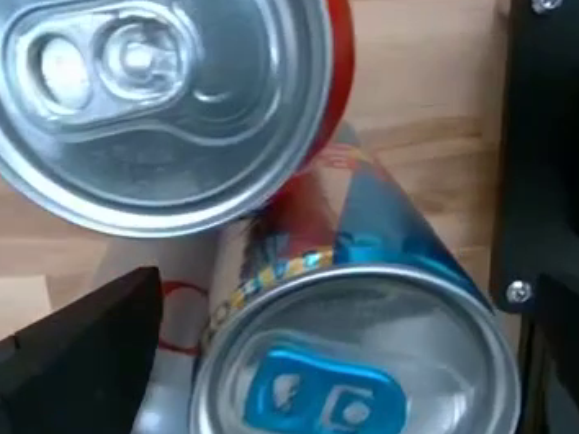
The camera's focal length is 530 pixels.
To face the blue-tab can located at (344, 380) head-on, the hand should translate 0.2 inches to the left and 0.0 inches down.
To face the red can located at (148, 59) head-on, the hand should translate 1.3 inches to the left and 1.9 inches up.
